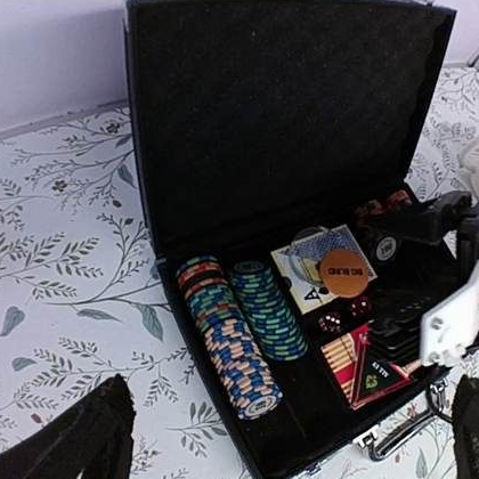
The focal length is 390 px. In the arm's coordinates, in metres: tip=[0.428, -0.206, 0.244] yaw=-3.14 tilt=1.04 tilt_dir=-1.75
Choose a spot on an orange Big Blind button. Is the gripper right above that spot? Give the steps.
Orange Big Blind button: pixel (344, 270)
Going straight down, the gripper lands at: (205, 418)
Offset right in the image ≈ 0.112 m
Offset up in the image ≈ 0.136 m
Image right, in the arm's axes = (cos(yaw), sin(yaw)) = (cos(-3.14), sin(-3.14)) = (-1.000, -0.002)
Image up, in the arm's axes = (-sin(yaw), cos(yaw)) = (0.002, -1.000)
Move = offset right · image right + offset up · image up = 0.112 · (-1.000, -0.002) + 0.136 · (0.002, -1.000) = (-0.112, -0.136) m
New position = tip + move = (0.428, -0.206) + (-0.112, -0.136) = (0.316, -0.342) m
Length of the move = √((-0.112)² + (-0.136)²) = 0.176 m
Lined up (within 0.02 m)? 0.176 ≥ 0.02, so no
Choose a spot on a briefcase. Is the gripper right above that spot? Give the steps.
Briefcase: pixel (281, 99)
Going straight down, the gripper lands at: (205, 418)
Offset right in the image ≈ 0.018 m
Offset up in the image ≈ 0.218 m
Image right, in the arm's axes = (cos(yaw), sin(yaw)) = (cos(-3.14), sin(-3.14)) = (-1.000, -0.002)
Image up, in the arm's axes = (-sin(yaw), cos(yaw)) = (0.002, -1.000)
Move = offset right · image right + offset up · image up = 0.018 · (-1.000, -0.002) + 0.218 · (0.002, -1.000) = (-0.018, -0.218) m
New position = tip + move = (0.428, -0.206) + (-0.018, -0.218) = (0.410, -0.424) m
Length of the move = √((-0.018)² + (-0.218)²) = 0.219 m
Lined up (within 0.02 m)? 0.219 ≥ 0.02, so no
